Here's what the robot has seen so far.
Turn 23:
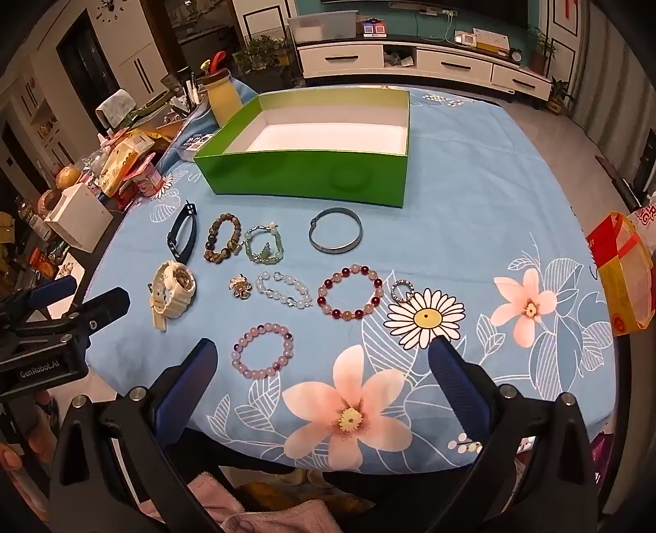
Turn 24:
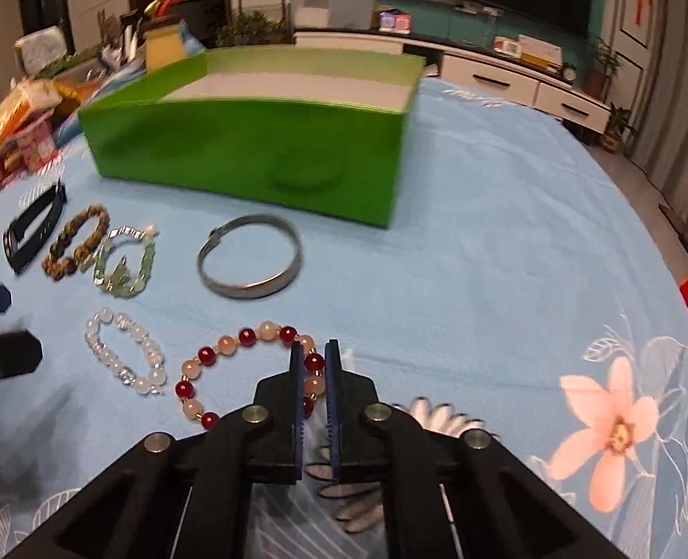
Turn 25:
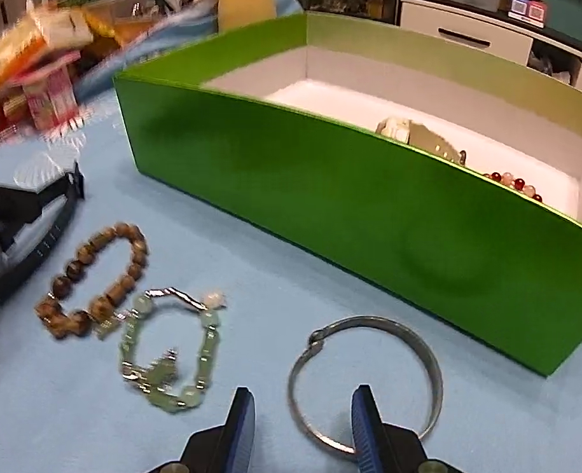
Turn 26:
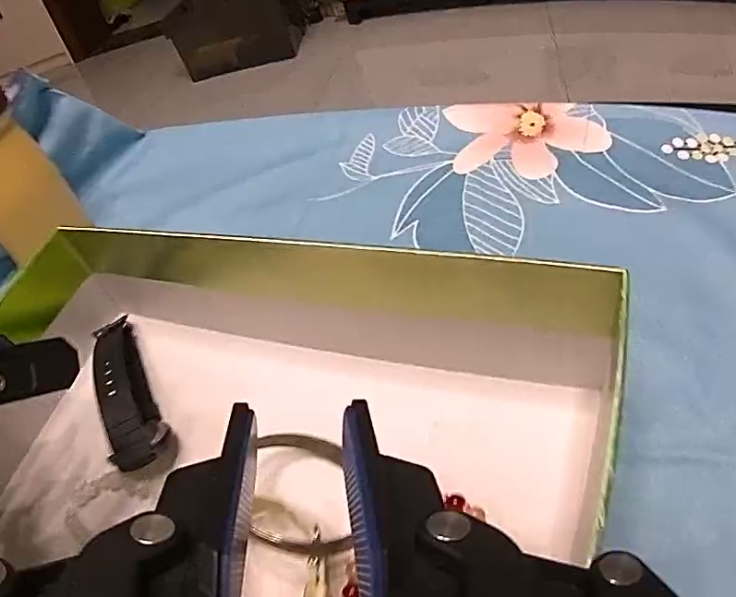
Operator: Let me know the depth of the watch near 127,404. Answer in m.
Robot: 0.236 metres from the camera.
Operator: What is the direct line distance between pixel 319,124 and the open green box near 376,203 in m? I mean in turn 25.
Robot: Best guess: 0.037 metres.
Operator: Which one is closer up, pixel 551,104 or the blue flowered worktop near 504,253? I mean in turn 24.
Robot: The blue flowered worktop near 504,253 sits closer.
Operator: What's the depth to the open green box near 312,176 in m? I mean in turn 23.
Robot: Maybe 0.275 metres.
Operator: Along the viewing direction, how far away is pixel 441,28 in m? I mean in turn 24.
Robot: The camera is 1.496 metres from pixel 441,28.
